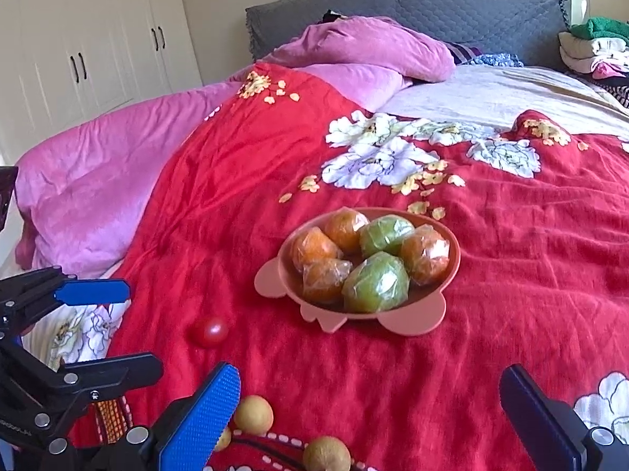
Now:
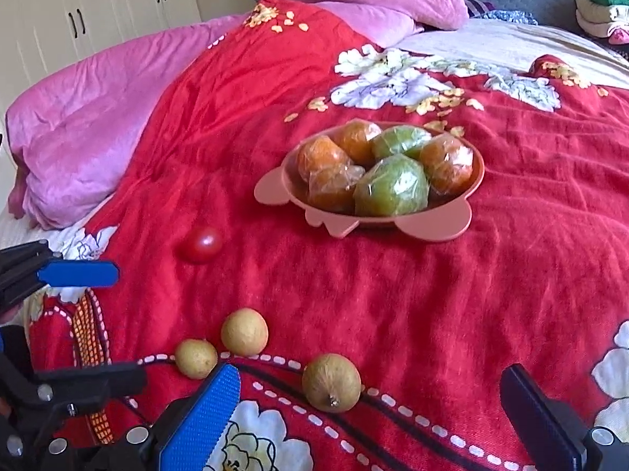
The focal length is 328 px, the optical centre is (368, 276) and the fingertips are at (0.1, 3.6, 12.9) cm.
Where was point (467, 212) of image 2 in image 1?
[441, 306]
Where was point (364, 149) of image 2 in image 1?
[352, 240]
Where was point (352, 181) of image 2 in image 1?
[340, 277]
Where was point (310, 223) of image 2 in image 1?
[305, 318]
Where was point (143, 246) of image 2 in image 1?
[156, 328]
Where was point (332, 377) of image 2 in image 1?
[327, 456]
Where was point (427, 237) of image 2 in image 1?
[406, 333]
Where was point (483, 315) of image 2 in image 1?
[452, 400]
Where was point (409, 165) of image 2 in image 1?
[390, 264]
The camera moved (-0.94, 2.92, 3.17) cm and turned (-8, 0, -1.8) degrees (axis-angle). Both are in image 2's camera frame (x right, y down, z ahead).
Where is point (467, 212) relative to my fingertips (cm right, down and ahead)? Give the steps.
Match in image 1: (441, 306)
Lens distortion: too large to triangulate
Depth by eye: about 18.7 cm
Right of the camera: about 5.9 cm
Down from the camera: about -3.8 cm
Offset = (right, down, depth) - fingertips = (5.9, -3.8, 18.7) - (0.1, 3.6, 12.9) = (5.8, -7.4, 5.8) cm
If I closed now, would that point be between the fingertips? no
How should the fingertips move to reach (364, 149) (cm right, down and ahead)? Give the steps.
Match in image 1: (352, 240)
Lens distortion: too large to triangulate
Depth by eye: about 24.6 cm
Right of the camera: about -0.3 cm
Down from the camera: about -10.0 cm
Offset = (right, down, depth) - fingertips = (-0.3, -10.0, 24.6) - (0.1, 3.6, 12.9) = (-0.4, -13.6, 11.7) cm
If I closed now, would that point be between the fingertips? no
